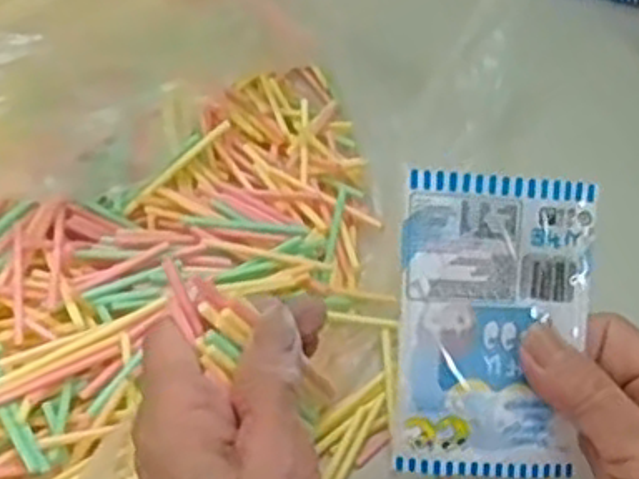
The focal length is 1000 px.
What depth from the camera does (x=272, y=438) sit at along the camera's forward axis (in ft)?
1.034

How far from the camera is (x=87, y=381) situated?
42.7cm

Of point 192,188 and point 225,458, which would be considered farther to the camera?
point 192,188

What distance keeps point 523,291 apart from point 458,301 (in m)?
0.023

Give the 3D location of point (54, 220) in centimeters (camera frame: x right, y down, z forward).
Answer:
(-11.4, -0.7, 46.8)

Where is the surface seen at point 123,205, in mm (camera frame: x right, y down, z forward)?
(-87, -14, 480)

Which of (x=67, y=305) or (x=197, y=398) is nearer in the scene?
(x=197, y=398)

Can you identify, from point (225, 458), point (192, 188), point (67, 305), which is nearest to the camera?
point (225, 458)

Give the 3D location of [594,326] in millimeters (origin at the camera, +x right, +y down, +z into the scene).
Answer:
(96, 30, 337)

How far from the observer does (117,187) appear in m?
0.478

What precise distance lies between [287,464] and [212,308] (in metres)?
0.065

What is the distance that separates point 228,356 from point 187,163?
0.569 ft

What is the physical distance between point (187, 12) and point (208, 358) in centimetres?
23.6

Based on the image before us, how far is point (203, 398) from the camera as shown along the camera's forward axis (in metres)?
0.329

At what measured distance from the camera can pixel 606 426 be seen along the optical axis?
306 mm

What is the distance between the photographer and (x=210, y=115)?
0.530 m

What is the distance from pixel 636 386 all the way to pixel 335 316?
0.170 m

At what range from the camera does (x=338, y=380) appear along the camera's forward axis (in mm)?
450

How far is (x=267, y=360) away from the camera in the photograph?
34.6 cm

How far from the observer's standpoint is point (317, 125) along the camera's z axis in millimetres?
530

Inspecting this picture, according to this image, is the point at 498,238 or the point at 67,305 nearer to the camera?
the point at 498,238

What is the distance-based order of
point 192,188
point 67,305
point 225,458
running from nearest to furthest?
point 225,458 → point 67,305 → point 192,188

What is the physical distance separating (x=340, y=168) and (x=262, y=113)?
0.053m
